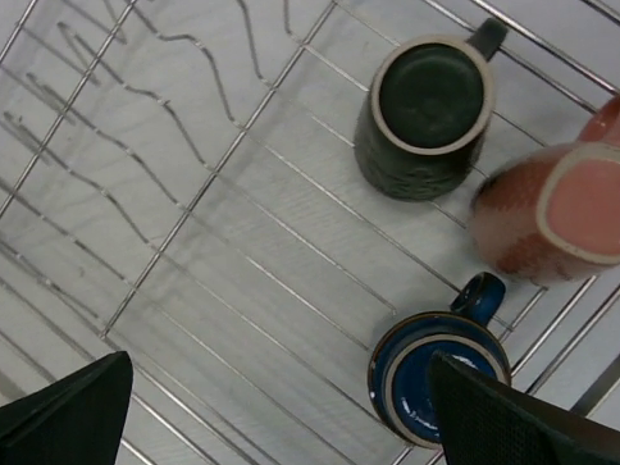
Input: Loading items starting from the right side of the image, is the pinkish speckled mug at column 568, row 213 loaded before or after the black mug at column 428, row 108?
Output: Before
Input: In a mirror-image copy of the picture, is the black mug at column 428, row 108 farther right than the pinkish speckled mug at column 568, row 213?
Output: Yes
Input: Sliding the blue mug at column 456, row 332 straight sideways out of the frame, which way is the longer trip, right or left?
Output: Left
